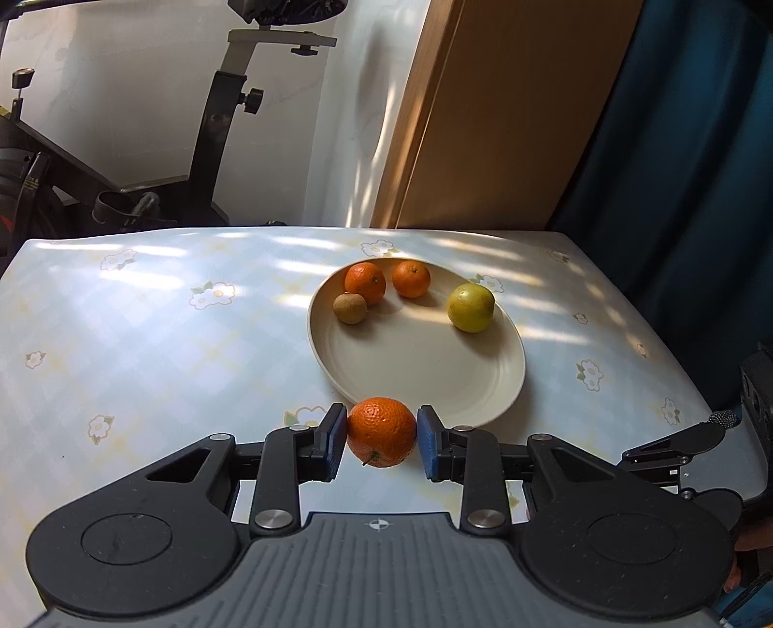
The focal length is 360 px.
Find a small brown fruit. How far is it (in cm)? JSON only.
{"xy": [349, 307], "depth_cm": 31.1}
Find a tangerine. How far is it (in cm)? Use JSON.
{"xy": [382, 431], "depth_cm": 14.3}
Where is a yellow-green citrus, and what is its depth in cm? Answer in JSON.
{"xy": [471, 307], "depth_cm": 32.6}
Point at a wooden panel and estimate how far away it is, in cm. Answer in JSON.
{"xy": [508, 111], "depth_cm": 40.7}
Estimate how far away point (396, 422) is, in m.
0.145
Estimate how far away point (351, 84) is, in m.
0.615
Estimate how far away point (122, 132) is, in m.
0.681
